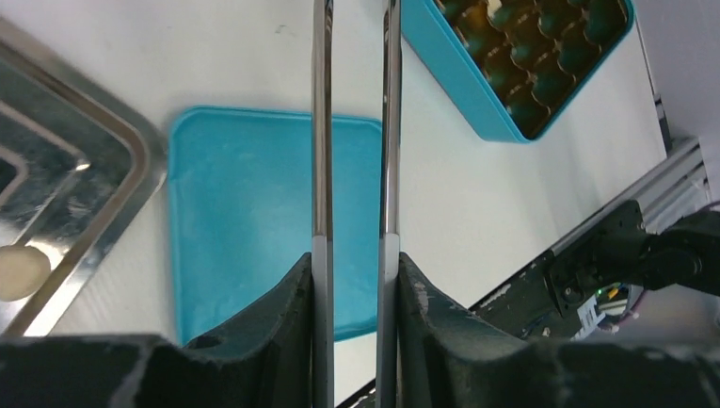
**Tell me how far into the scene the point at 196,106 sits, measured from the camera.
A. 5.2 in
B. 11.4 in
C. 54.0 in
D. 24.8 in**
B

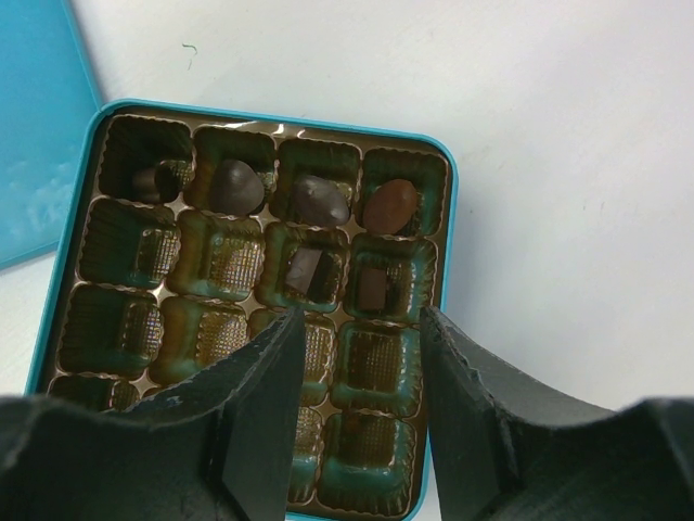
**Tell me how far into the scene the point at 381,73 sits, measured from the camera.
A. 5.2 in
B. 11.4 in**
B

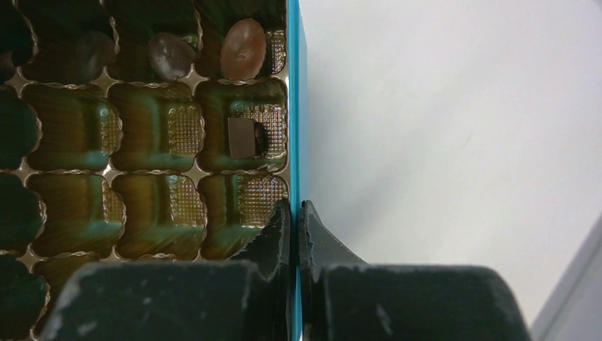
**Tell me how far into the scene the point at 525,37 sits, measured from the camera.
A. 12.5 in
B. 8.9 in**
A

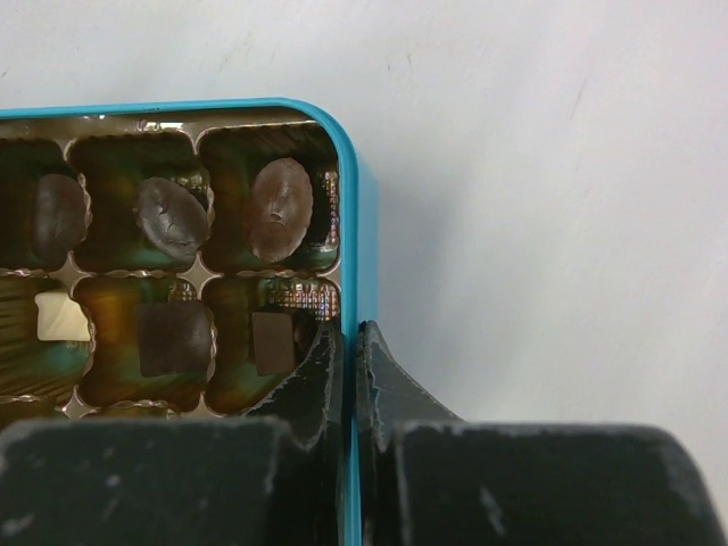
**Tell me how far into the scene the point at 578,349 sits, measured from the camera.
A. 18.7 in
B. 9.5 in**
B

